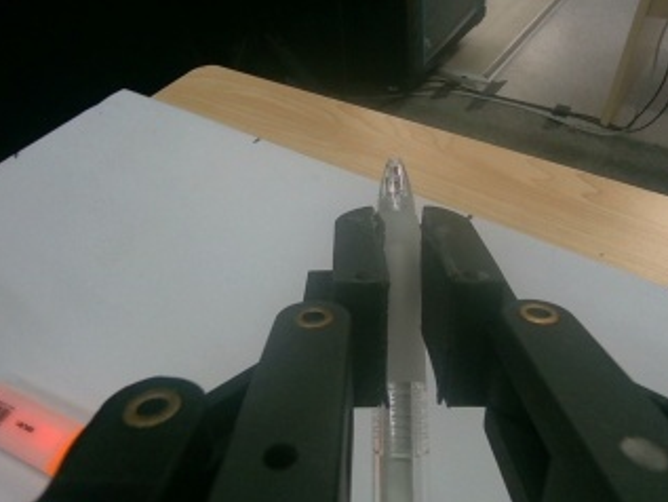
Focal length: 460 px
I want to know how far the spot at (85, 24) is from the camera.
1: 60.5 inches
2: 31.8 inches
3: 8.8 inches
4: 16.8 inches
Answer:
2: 31.8 inches
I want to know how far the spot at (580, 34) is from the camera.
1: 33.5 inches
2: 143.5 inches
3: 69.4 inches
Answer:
3: 69.4 inches
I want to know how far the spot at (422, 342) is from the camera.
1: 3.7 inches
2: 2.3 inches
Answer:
1: 3.7 inches
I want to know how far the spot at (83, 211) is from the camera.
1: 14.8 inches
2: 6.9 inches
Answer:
1: 14.8 inches
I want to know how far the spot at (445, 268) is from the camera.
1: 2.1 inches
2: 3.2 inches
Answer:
2: 3.2 inches
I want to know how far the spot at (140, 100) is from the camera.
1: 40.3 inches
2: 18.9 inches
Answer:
2: 18.9 inches
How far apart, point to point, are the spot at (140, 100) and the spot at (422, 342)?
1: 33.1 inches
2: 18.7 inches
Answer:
2: 18.7 inches
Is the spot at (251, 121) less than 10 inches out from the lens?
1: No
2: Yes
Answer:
1: No
